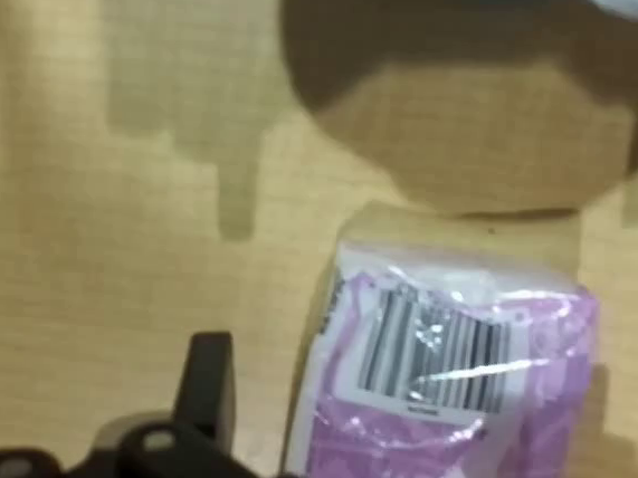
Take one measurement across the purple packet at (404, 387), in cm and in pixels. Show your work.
True size: about 6.1 cm
Opposite edges: (307, 361), (572, 432)
Size in pixels = sqrt((572 - 307)^2 + (432 - 361)^2) = 274 px
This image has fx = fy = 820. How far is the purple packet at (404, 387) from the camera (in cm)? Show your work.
Depth = focal length * true size / size in pixels = 820 * 6.1 / 274 = 18.3 cm
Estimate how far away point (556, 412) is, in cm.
18.1
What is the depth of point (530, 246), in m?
0.197
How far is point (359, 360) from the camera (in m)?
0.182
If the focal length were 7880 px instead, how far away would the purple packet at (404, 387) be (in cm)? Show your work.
Depth = focal length * true size / size in pixels = 7880 * 6.1 / 274 = 175.4 cm
